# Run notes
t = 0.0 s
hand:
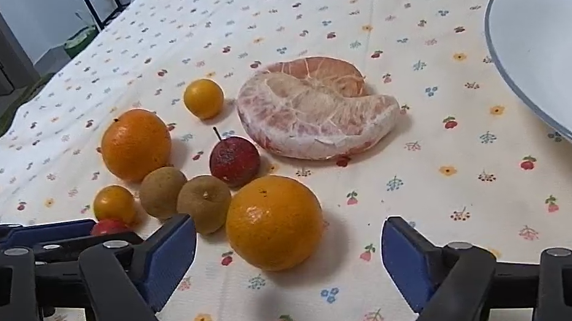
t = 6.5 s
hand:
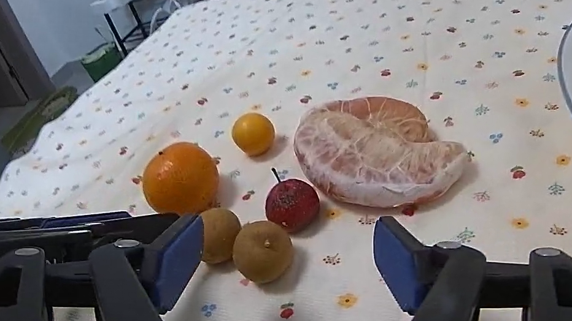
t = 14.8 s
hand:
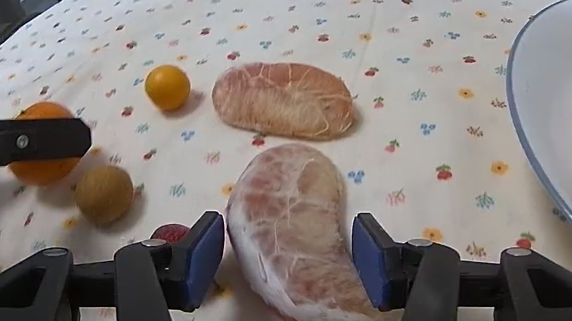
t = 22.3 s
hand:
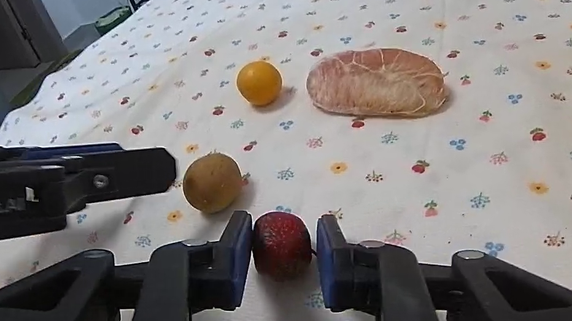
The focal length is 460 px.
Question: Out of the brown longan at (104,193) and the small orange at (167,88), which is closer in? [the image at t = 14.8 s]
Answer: the brown longan

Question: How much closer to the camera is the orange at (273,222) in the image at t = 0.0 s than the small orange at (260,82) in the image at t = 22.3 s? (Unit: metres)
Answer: 0.082 metres

